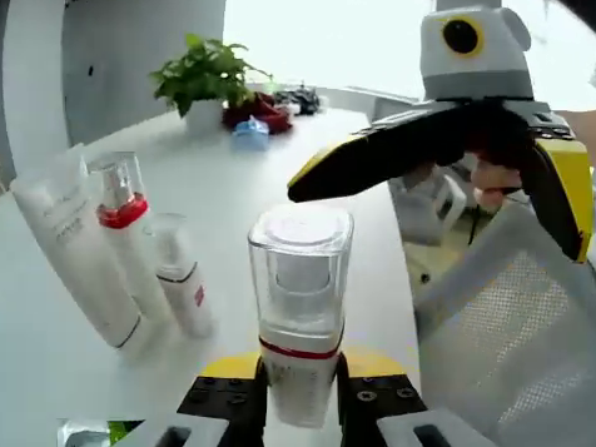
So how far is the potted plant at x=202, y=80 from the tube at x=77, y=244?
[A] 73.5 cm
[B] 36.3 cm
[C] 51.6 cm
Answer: [A]
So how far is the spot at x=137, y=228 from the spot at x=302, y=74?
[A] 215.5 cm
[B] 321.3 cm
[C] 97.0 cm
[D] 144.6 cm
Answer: [A]
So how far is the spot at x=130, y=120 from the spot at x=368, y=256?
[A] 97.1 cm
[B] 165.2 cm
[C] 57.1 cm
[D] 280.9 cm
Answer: [D]
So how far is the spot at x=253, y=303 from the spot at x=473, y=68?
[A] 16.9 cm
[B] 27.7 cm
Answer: [B]
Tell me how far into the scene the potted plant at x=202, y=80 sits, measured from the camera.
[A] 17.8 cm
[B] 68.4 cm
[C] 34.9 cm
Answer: [B]
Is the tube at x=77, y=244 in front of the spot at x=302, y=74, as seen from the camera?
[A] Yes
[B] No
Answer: [A]
